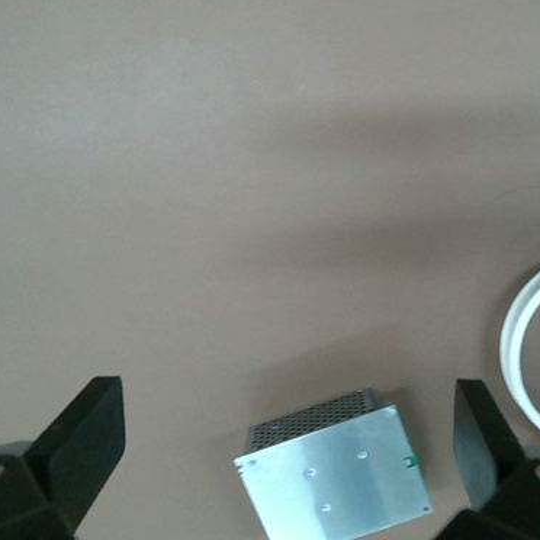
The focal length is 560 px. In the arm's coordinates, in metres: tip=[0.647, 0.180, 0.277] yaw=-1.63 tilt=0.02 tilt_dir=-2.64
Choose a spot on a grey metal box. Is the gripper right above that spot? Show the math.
Grey metal box: pixel (334, 475)
Spot straight below the gripper: (307, 239)
Gap right in the picture: about 0.018 m
Gap up in the picture: about -0.178 m
Picture right, in the arm's axes = (cos(yaw), sin(yaw)) = (cos(-1.63), sin(-1.63)) = (-0.059, -0.998)
Picture up, in the arm's axes = (-sin(yaw), cos(yaw)) = (0.998, -0.059)
Move = gap right * picture right + gap up * picture up = 0.018 * (-0.059, -0.998) + (-0.178) * (0.998, -0.059) = (-0.179, -0.007) m
Target = tip + move = (0.647, 0.180) + (-0.179, -0.007) = (0.468, 0.173) m
Length of the move = sqrt((-0.179)^2 + (-0.007)^2) = 0.179 m
Lined up (within 0.02 m)? 0.179 >= 0.02, so no
